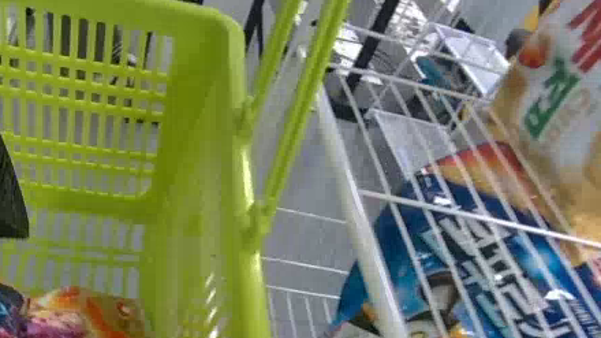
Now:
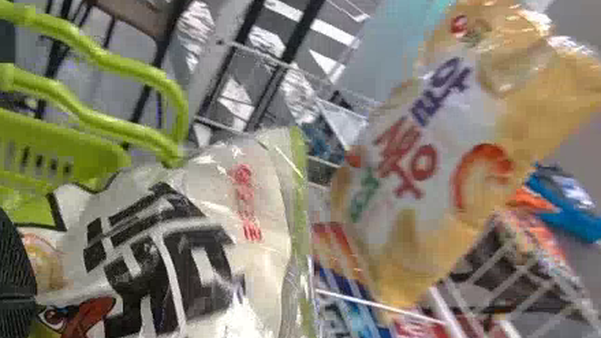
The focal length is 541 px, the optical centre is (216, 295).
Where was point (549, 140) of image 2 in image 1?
out of view
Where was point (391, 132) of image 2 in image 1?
[597, 5]
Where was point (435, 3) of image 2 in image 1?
out of view
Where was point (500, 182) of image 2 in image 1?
out of view
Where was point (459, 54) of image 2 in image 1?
out of view
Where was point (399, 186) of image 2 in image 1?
out of view
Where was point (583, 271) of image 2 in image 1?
out of view
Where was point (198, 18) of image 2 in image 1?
out of view
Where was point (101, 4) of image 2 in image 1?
out of view
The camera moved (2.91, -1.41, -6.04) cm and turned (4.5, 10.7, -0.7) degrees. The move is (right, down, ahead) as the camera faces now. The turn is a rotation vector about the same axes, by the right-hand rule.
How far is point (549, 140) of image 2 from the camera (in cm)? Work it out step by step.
In image 1: out of view, so can't triangulate
Estimated depth ≈ 34.6 cm
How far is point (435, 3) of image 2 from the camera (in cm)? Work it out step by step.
In image 1: out of view, so can't triangulate
Estimated depth ≈ 200.0 cm
